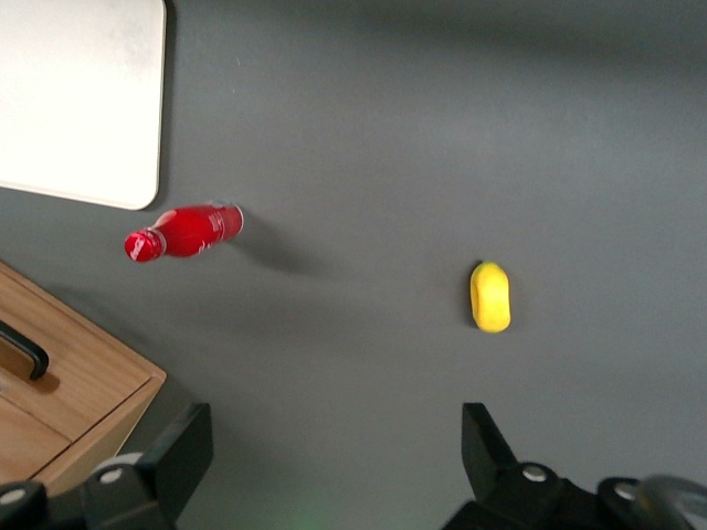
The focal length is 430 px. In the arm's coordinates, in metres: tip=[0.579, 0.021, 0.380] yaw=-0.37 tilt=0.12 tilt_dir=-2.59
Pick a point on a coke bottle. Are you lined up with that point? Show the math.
Coke bottle: pixel (182, 231)
Where the gripper would land: (373, 240)
Offset right in the image ≈ -0.181 m
Offset up in the image ≈ 0.032 m
Image right, in the arm's axes = (cos(yaw), sin(yaw)) = (cos(-0.37), sin(-0.37)) = (0.932, -0.362)
Image up, in the arm's axes = (-sin(yaw), cos(yaw)) = (0.362, 0.932)
Move = offset right × image right + offset up × image up = -0.181 × (0.932, -0.362) + 0.032 × (0.362, 0.932) = (-0.157, 0.095) m
Goal = tip + move = (0.579, 0.021) + (-0.157, 0.095) = (0.422, 0.116) m
Length of the move = √((-0.157)² + 0.095²) = 0.184 m
Lined up (within 0.02 m)? 0.184 ≥ 0.02, so no
